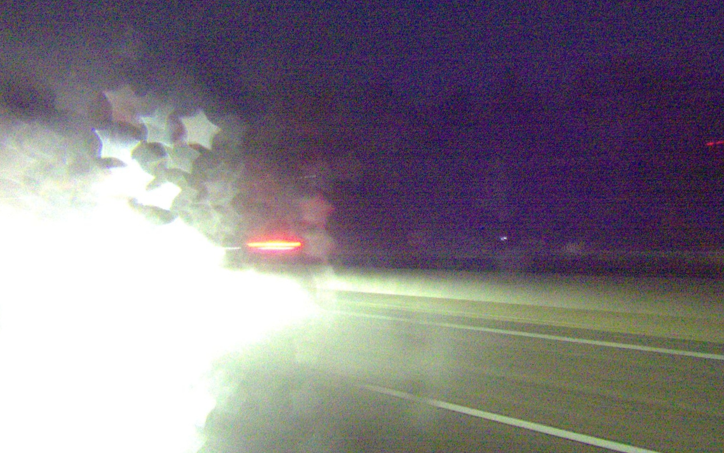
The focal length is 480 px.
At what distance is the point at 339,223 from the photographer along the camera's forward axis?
41005 mm

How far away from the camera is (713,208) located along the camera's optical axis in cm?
2859

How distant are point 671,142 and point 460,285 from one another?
31.8 metres

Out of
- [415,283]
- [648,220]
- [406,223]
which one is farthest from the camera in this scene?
[406,223]

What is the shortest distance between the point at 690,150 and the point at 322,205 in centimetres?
2641

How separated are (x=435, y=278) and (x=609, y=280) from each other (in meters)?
3.39

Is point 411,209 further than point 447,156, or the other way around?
point 411,209

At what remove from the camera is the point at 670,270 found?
31.7 ft

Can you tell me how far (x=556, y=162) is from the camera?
33.7 metres

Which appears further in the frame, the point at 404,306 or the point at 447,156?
the point at 447,156

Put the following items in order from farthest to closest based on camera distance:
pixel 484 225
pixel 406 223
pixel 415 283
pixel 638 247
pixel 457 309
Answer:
pixel 406 223 > pixel 484 225 > pixel 638 247 > pixel 415 283 > pixel 457 309

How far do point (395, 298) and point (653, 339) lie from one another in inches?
201

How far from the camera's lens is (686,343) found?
7448 mm

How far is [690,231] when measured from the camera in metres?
29.5

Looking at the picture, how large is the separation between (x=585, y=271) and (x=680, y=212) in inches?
1009

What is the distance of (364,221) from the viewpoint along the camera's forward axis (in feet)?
131

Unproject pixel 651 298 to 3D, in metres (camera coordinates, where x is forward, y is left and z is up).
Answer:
(8.02, -4.75, -1.15)

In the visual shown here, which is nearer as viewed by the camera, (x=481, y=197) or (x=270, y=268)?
(x=270, y=268)

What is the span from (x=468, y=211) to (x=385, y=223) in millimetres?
6587

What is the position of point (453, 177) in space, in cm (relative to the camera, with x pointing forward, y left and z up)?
(3665, -695, 357)

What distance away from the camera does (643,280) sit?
26.6ft

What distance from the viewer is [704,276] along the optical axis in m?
7.73

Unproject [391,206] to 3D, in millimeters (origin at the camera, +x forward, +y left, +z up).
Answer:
(41700, -2529, 1705)
